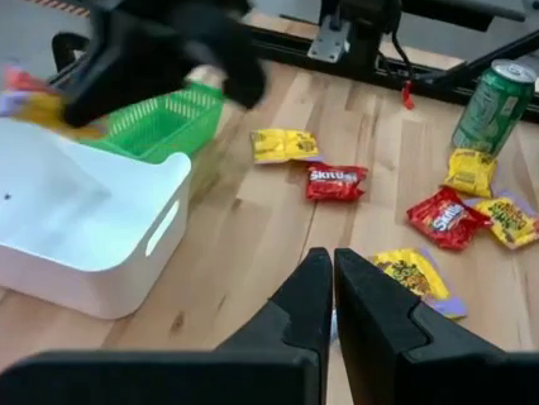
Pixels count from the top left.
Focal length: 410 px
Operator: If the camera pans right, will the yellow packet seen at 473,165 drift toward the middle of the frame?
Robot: yes
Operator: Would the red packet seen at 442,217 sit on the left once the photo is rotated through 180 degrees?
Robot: yes
